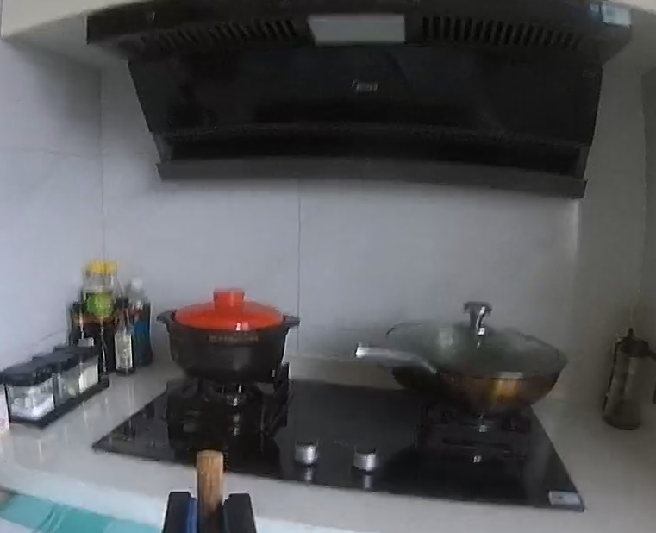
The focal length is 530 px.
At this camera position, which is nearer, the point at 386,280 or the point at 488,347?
the point at 488,347

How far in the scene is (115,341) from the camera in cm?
109.2

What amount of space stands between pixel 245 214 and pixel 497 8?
0.70 m

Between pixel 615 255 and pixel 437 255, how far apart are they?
0.41 m

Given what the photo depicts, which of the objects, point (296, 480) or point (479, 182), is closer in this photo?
point (296, 480)

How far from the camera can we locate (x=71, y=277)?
107.2cm

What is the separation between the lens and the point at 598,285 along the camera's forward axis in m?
1.06

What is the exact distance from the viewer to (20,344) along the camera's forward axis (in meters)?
0.89

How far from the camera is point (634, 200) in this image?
1.04 metres

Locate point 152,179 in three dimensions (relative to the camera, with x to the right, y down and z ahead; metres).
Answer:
(-0.401, -0.212, 1.188)

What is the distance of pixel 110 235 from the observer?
1207 millimetres

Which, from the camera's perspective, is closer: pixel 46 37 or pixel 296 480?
pixel 296 480

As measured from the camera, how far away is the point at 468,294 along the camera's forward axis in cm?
111.3

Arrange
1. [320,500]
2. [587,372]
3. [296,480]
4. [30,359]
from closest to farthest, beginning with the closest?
[320,500]
[296,480]
[30,359]
[587,372]

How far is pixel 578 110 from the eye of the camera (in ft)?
2.91

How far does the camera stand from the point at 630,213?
1.04m

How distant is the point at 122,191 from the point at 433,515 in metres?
0.99

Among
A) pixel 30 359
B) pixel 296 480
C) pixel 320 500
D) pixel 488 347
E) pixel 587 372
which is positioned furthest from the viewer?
pixel 587 372

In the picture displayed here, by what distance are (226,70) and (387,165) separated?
351mm

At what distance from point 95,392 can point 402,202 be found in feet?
2.46

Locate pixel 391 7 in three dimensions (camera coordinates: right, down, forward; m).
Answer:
(0.113, -0.390, 0.730)

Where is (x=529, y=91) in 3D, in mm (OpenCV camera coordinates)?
(379, -326, 890)

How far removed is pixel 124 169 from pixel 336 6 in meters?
0.69
